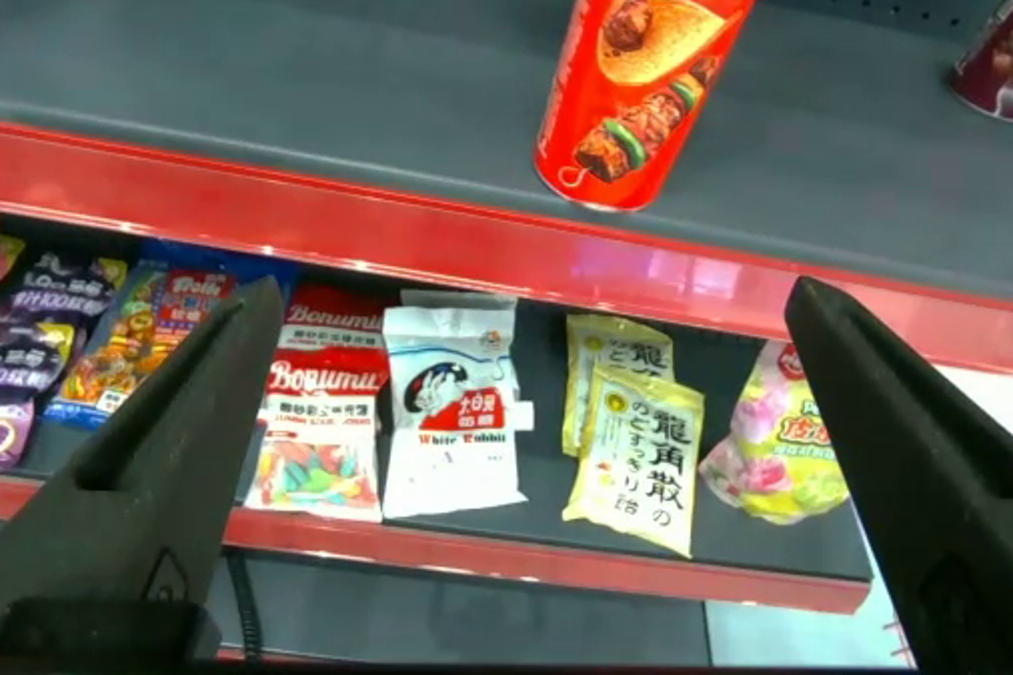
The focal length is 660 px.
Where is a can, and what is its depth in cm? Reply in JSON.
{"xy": [657, 15], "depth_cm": 24.3}
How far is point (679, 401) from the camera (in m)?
0.753
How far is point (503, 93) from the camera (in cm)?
37.0
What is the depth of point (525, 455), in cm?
70.1
